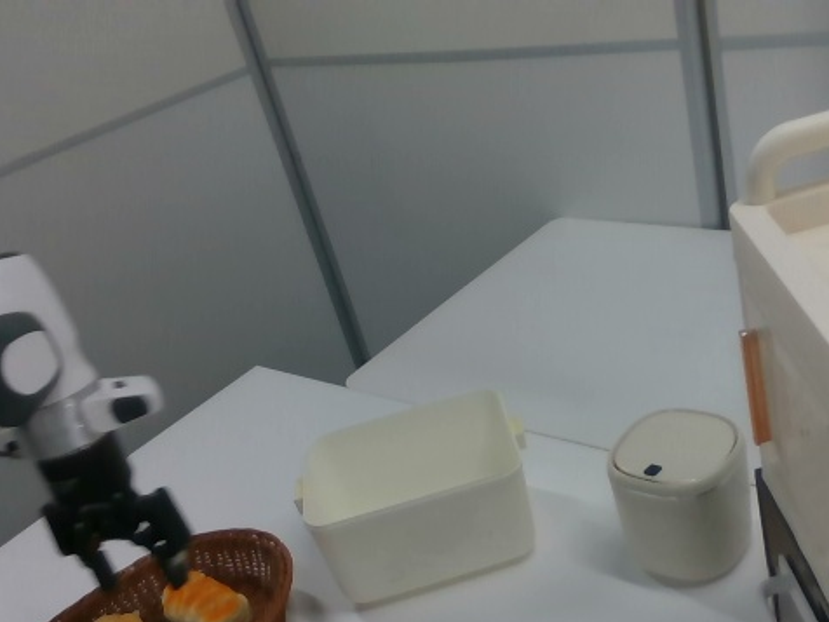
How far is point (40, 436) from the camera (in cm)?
94.1
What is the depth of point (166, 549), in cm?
100.3
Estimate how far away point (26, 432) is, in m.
0.942
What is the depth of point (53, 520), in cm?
103.8
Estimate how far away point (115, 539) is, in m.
1.023
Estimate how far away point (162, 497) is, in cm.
99.7
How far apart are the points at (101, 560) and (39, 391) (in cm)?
25.8
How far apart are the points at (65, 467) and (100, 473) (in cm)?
3.0
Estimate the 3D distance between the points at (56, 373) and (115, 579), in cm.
27.4
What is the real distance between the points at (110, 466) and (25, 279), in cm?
18.5
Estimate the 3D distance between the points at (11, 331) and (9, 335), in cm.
0.5
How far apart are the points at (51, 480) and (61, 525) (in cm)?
8.8
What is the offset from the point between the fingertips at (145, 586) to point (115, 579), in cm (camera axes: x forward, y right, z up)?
2.2, -3.8, 0.4
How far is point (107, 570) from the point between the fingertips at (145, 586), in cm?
4.8
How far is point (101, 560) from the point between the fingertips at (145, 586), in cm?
5.4
